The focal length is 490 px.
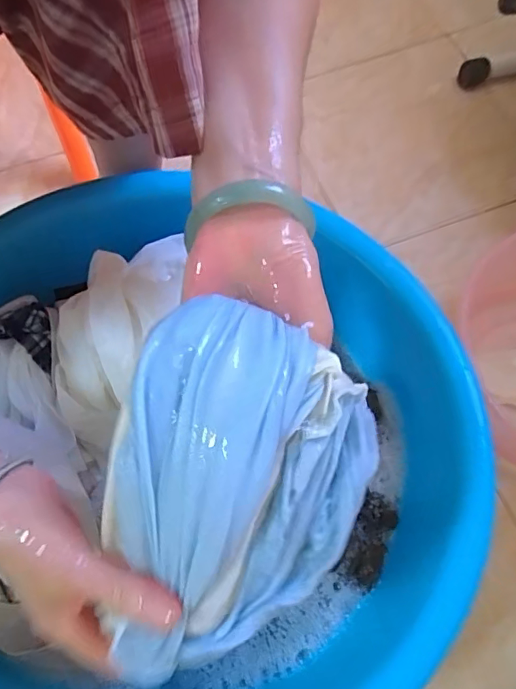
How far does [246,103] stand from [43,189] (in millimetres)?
494

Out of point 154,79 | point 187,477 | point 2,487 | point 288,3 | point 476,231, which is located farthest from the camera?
point 476,231

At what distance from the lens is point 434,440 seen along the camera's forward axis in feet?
1.36

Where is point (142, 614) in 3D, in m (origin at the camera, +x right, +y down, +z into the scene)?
(-0.055, 0.127, 0.205)

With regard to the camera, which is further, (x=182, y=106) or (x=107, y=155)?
(x=107, y=155)

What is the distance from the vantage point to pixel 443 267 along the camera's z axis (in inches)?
27.00

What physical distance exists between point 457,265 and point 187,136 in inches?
19.33

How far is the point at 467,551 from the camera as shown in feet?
1.17

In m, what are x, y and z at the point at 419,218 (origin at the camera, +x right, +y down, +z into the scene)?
(0.198, -0.146, 0.702)

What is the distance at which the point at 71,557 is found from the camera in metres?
0.21

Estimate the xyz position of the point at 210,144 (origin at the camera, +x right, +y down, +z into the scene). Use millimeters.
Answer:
(-27, -97, 277)

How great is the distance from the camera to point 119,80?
342 millimetres

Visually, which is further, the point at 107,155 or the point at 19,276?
the point at 107,155

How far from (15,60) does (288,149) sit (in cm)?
68.5

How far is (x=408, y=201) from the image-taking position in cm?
70.7

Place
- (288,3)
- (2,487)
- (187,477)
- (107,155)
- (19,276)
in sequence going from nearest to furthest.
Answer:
(187,477)
(2,487)
(288,3)
(19,276)
(107,155)

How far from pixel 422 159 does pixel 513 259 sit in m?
0.18

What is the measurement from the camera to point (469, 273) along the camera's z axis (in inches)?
26.50

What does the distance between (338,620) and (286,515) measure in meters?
0.26

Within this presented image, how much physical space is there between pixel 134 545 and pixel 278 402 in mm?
98

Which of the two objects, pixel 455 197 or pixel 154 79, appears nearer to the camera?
pixel 154 79

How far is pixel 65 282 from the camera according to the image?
444 mm

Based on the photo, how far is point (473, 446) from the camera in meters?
0.40
